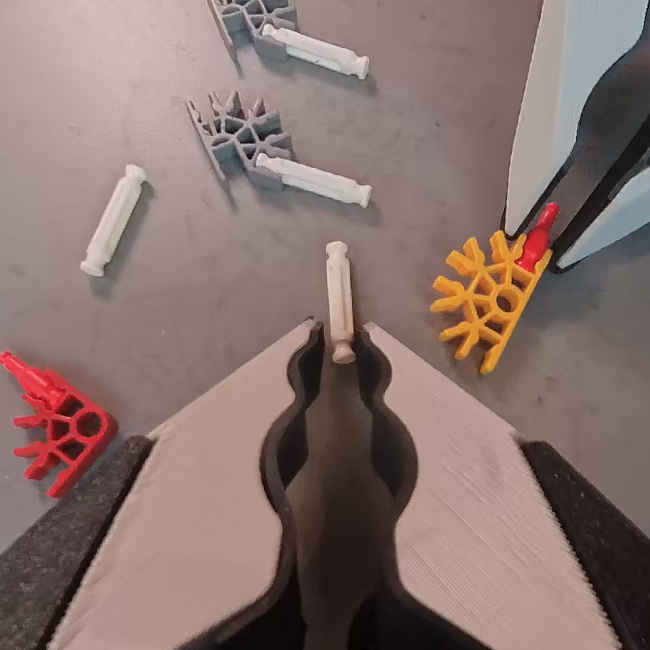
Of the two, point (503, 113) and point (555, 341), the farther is point (503, 113).
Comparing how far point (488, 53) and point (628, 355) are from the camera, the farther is point (488, 53).
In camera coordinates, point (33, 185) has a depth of 17.7 cm.
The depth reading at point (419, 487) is 8.5 cm.
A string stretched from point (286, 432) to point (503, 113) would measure 13.0 cm.
